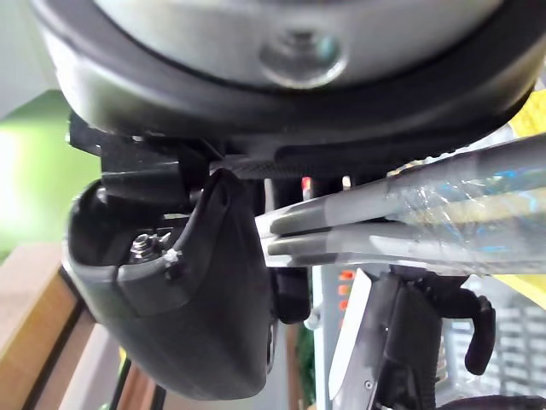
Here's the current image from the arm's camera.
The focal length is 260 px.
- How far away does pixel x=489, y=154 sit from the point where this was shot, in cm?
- 6.2 cm
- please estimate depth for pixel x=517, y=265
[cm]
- 6.7 cm
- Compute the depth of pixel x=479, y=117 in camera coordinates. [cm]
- 5.4 cm
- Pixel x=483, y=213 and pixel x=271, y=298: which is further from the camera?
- Pixel x=271, y=298
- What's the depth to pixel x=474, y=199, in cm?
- 6.4 cm
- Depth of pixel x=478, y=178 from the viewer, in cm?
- 6.3 cm
